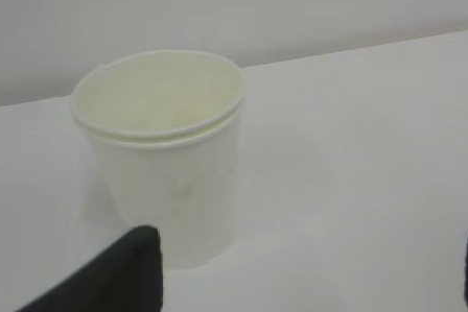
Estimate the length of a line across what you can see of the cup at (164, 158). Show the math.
Real size ≈ 5.8 cm
Opposite edges: (96, 155), (236, 162)
Size in the image = √((236 − 96)² + (162 − 155)²) = 140 px
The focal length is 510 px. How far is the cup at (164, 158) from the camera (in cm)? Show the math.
Distance from the camera = focal length × real size ÷ size in the image = 510 × 5.8 ÷ 140 = 21.1 cm
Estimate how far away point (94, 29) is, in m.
0.392
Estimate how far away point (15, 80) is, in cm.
39.6
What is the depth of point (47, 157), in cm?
32.5
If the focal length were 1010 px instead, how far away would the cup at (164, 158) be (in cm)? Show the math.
Distance from the camera = focal length × real size ÷ size in the image = 1010 × 5.8 ÷ 140 = 41.8 cm
